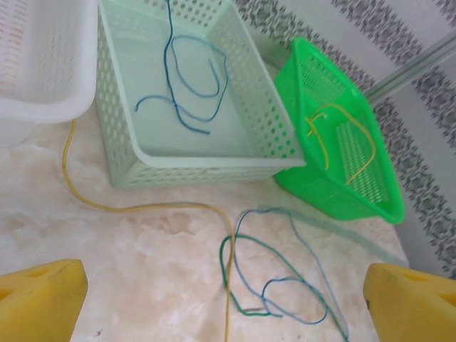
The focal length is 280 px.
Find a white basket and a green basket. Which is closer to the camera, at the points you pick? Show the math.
White basket: pixel (252, 144), depth ≈ 45.4 cm
Green basket: pixel (333, 101), depth ≈ 68.4 cm
Compare the depths: 45.4 < 68.4
Closer: white basket
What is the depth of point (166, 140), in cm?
35.7
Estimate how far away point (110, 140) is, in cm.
28.5
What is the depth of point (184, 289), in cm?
28.4
